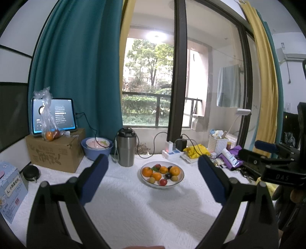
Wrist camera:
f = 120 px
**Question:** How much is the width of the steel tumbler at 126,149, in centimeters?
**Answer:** Probably around 9.0 cm.

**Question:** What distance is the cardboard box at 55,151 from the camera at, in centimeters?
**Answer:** It's 32.8 cm away.

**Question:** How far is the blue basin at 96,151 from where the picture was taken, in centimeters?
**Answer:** Approximately 46.0 cm.

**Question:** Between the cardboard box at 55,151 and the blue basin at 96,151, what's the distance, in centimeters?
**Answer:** Best guess: 18.6 cm.

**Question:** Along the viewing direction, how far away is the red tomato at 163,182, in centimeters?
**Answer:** The camera is 38.6 cm from the red tomato at 163,182.

